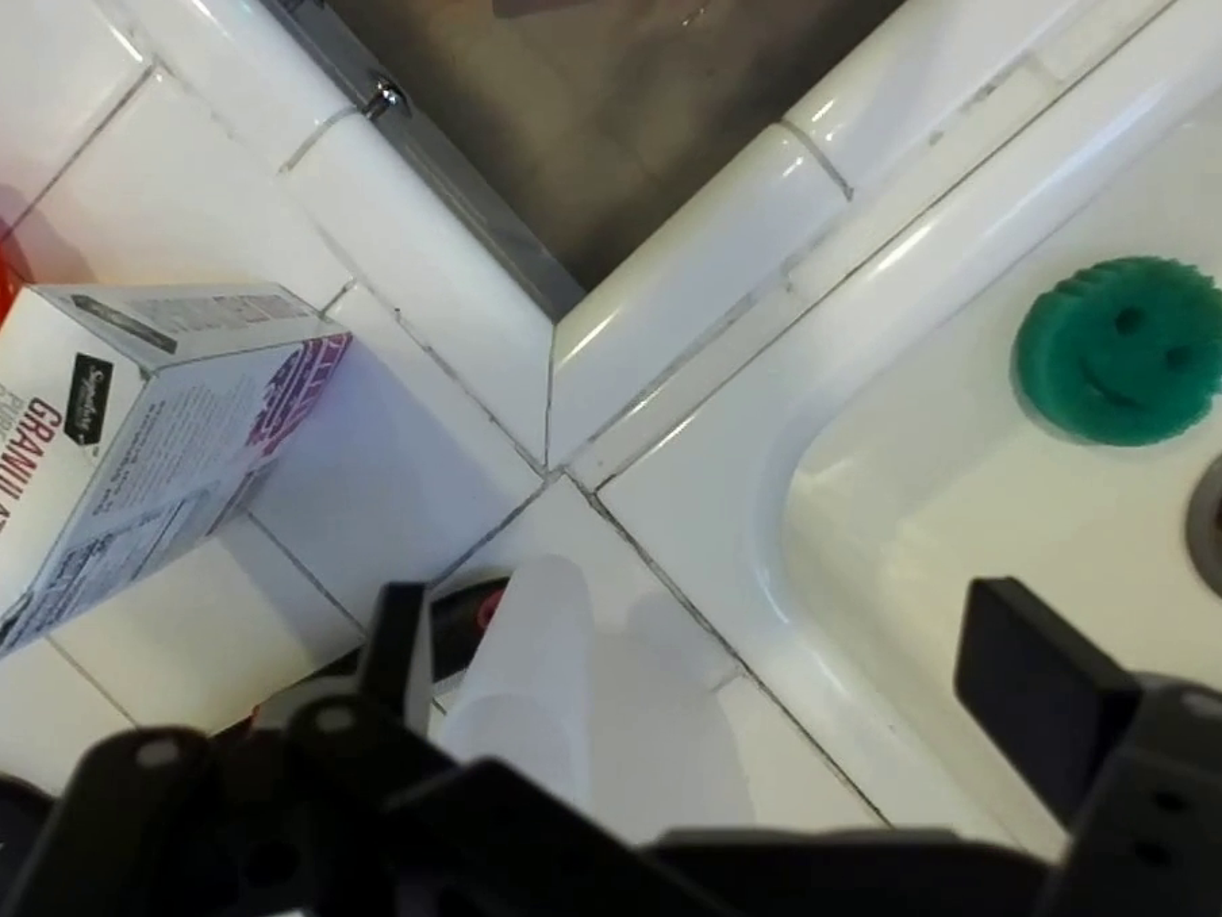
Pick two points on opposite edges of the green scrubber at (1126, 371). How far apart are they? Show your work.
Physical size ≈ 9.9 cm
Edge pixels: (1126, 259), (1126, 445)
Size in pixels = 445 − 259 = 186 px
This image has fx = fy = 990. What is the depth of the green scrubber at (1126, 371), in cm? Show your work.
Depth = focal length × physical size ÷ size in pixels = 990 × 9.9 ÷ 186 = 52.7 cm
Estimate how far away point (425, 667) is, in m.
0.14
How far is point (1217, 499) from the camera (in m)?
0.58
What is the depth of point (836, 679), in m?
0.41
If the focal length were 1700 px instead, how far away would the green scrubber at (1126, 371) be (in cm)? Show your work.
Depth = focal length × physical size ÷ size in pixels = 1700 × 9.9 ÷ 186 = 90.5 cm
